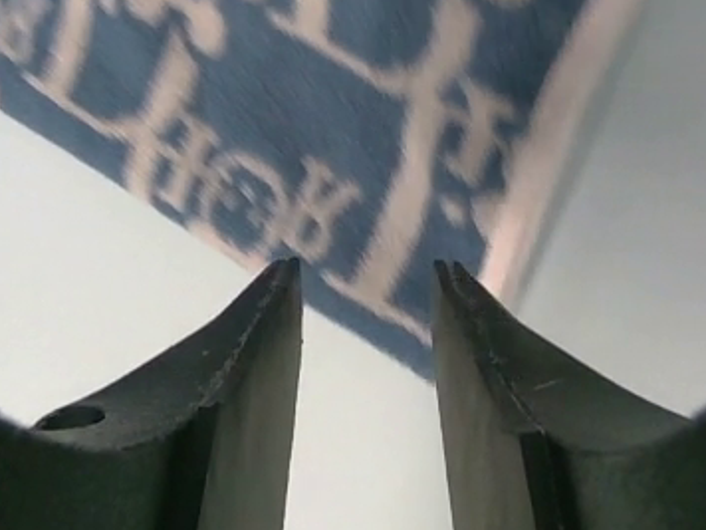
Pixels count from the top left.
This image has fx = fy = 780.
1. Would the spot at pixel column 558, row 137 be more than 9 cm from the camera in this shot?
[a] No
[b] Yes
[b]
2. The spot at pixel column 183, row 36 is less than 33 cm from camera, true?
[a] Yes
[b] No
[a]
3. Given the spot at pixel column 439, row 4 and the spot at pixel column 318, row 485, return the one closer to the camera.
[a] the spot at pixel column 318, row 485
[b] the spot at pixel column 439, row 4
[b]
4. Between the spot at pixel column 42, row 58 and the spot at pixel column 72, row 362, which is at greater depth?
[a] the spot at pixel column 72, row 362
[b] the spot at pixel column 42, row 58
[a]
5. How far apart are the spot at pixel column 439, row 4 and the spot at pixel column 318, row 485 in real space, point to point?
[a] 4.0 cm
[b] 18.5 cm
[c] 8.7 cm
[b]
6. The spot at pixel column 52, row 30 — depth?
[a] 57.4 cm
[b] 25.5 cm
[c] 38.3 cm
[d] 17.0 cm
[b]
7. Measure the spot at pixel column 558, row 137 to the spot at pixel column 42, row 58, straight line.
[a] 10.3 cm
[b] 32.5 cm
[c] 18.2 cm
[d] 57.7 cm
[c]
